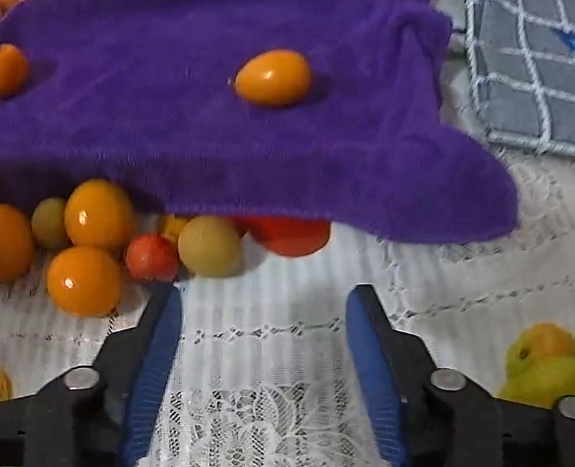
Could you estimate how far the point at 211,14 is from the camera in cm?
31.0

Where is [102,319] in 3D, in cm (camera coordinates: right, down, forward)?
(-8.2, 4.0, 18.2)

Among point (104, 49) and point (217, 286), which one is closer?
point (217, 286)

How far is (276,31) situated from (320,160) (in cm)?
15.9

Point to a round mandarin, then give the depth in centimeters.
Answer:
[1,69], 25.5 centimeters

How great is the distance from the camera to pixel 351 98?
243 mm

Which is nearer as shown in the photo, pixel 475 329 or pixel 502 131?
pixel 475 329

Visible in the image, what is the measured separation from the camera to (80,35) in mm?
313

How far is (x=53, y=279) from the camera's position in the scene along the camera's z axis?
167mm

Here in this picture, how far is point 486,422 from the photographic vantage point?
0.220 feet

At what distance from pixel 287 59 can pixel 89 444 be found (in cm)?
20.8

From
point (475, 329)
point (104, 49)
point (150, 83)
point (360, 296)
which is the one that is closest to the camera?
point (360, 296)

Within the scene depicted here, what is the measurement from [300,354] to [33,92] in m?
0.267

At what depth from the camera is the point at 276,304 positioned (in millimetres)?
183

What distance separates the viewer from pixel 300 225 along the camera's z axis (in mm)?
204

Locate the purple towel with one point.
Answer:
(182, 97)

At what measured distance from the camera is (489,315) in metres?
0.170

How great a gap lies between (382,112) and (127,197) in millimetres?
140

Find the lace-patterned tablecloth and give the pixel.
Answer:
(254,448)

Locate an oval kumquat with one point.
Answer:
(273, 76)

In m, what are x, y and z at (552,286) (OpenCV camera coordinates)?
(0.119, 0.027, 0.173)
